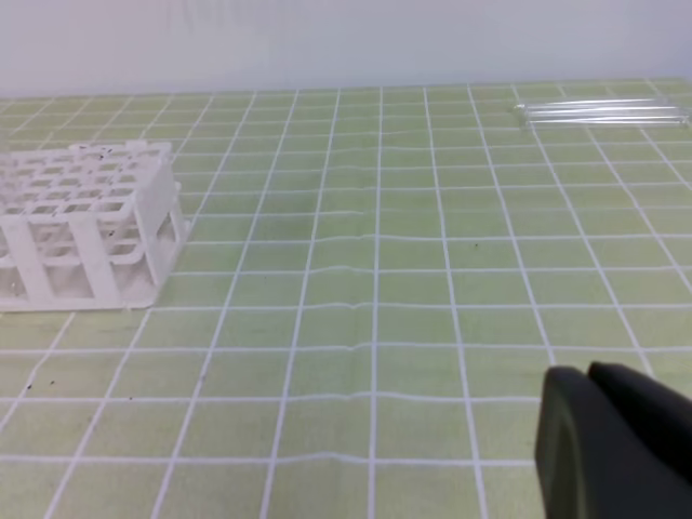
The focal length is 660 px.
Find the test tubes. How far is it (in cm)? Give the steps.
Pixel: (601, 109)
Opposite edges: (521, 111), (683, 111)
Apparent size = 683 - 521 = 162 px
Actual size ≈ 15.0 cm
Distance from the camera = focal length * actual size / apparent size = 660 * 15.0 / 162 = 61.1 cm
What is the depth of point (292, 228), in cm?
48.2
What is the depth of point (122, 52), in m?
0.752
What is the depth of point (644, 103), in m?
0.652
